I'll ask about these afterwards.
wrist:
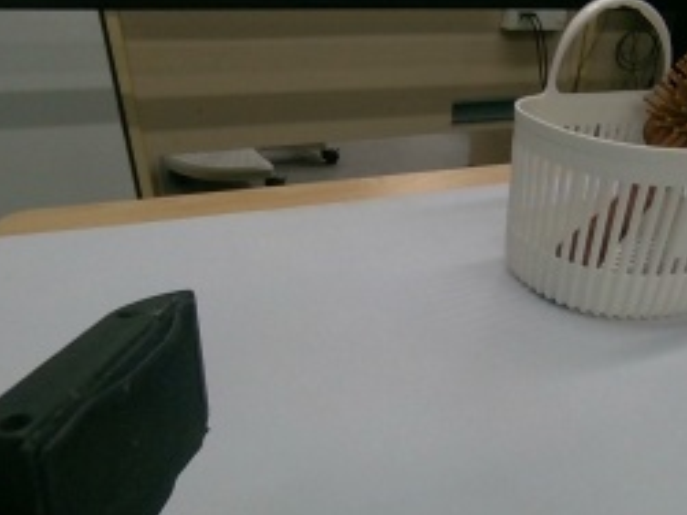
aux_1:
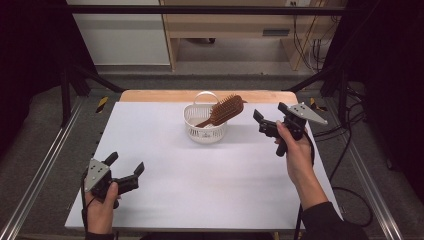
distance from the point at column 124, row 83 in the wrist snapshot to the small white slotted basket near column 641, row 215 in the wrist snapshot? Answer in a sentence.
The distance of the point at column 124, row 83 in the wrist snapshot from the small white slotted basket near column 641, row 215 in the wrist snapshot is about 50.8 in.

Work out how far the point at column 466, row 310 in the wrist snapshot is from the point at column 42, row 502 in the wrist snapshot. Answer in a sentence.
The actual distance between the point at column 466, row 310 in the wrist snapshot and the point at column 42, row 502 in the wrist snapshot is close to 11.2 in.

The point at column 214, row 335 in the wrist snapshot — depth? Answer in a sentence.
The point at column 214, row 335 in the wrist snapshot is at a depth of 12.4 in.

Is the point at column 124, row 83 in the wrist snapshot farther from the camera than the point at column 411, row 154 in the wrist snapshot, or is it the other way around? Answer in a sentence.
Between the point at column 124, row 83 in the wrist snapshot and the point at column 411, row 154 in the wrist snapshot, the one lying at greater depth is the point at column 411, row 154 in the wrist snapshot.

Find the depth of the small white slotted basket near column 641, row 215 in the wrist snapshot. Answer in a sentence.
The image puts the small white slotted basket near column 641, row 215 in the wrist snapshot at a depth of 11.1 in.

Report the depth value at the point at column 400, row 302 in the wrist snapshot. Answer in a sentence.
Seen from the camera, the point at column 400, row 302 in the wrist snapshot lies at a depth of 13.3 in.

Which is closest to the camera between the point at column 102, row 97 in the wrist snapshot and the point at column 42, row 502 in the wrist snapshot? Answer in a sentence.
Between the point at column 42, row 502 in the wrist snapshot and the point at column 102, row 97 in the wrist snapshot, the nearer to the camera turns out to be the point at column 42, row 502 in the wrist snapshot.

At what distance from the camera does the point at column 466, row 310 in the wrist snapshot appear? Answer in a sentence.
The z-distance from the camera to the point at column 466, row 310 in the wrist snapshot is 12.9 in.

